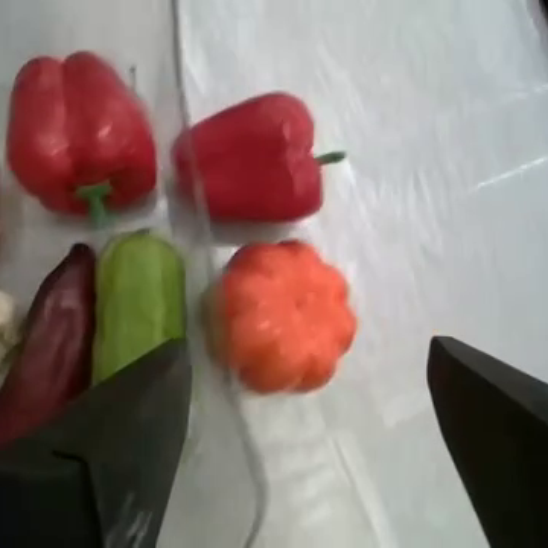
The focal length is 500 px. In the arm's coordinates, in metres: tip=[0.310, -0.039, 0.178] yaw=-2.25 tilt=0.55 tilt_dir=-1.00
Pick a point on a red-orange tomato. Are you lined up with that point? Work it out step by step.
Red-orange tomato: at (282, 317)
Where the gripper would land: (228, 360)
Gap right in the image ~ 0.022 m
Gap up in the image ~ 0.020 m
Image right, in the arm's axes = (cos(yaw), sin(yaw)) = (cos(-2.25), sin(-2.25)) = (-0.628, -0.778)
Image up, in the arm's axes = (-sin(yaw), cos(yaw)) = (0.778, -0.628)
Move = gap right * image right + gap up * image up = 0.022 * (-0.628, -0.778) + 0.020 * (0.778, -0.628) = (0.002, -0.030) m
New position = tip + move = (0.310, -0.039) + (0.002, -0.030) = (0.312, -0.069) m
Distance to move = sqrt(0.002**2 + (-0.030)**2) = 0.030 m
Lined up (within 0.02 m)? 0.030 >= 0.02, so no
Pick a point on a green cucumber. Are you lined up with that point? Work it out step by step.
Green cucumber: at (137, 297)
Where the gripper would land: (228, 360)
Gap right in the image ~ -0.044 m
Gap up in the image ~ 0.030 m
Image right, in the arm's axes = (cos(yaw), sin(yaw)) = (cos(-2.25), sin(-2.25)) = (-0.628, -0.778)
Image up, in the arm's axes = (-sin(yaw), cos(yaw)) = (0.778, -0.628)
Move = gap right * image right + gap up * image up = -0.044 * (-0.628, -0.778) + 0.030 * (0.778, -0.628) = (0.051, 0.015) m
New position = tip + move = (0.310, -0.039) + (0.051, 0.015) = (0.361, -0.024) m
Distance to move = sqrt(0.051**2 + 0.015**2) = 0.053 m
Lined up (within 0.02 m)? 0.053 >= 0.02, so no
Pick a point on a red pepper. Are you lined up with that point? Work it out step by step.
Red pepper: at (76, 130)
Where the gripper would land: (228, 360)
Gap right in the image ~ -0.074 m
Gap up in the image ~ 0.102 m
Image right, in the arm's axes = (cos(yaw), sin(yaw)) = (cos(-2.25), sin(-2.25)) = (-0.628, -0.778)
Image up, in the arm's axes = (-sin(yaw), cos(yaw)) = (0.778, -0.628)
Move = gap right * image right + gap up * image up = -0.074 * (-0.628, -0.778) + 0.102 * (0.778, -0.628) = (0.126, -0.006) m
New position = tip + move = (0.310, -0.039) + (0.126, -0.006) = (0.436, -0.045) m
Distance to move = sqrt(0.126**2 + (-0.006)**2) = 0.126 m
Lined up (within 0.02 m)? 0.126 >= 0.02, so no
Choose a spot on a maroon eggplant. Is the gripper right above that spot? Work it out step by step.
Maroon eggplant: at (46, 353)
Where the gripper would land: (228, 360)
Gap right in the image ~ -0.086 m
Gap up in the image ~ 0.003 m
Image right, in the arm's axes = (cos(yaw), sin(yaw)) = (cos(-2.25), sin(-2.25)) = (-0.628, -0.778)
Image up, in the arm's axes = (-sin(yaw), cos(yaw)) = (0.778, -0.628)
Move = gap right * image right + gap up * image up = -0.086 * (-0.628, -0.778) + 0.003 * (0.778, -0.628) = (0.056, 0.065) m
New position = tip + move = (0.310, -0.039) + (0.056, 0.065) = (0.366, 0.026) m
Distance to move = sqrt(0.056**2 + 0.065**2) = 0.086 m
Lined up (within 0.02 m)? 0.086 >= 0.02, so no
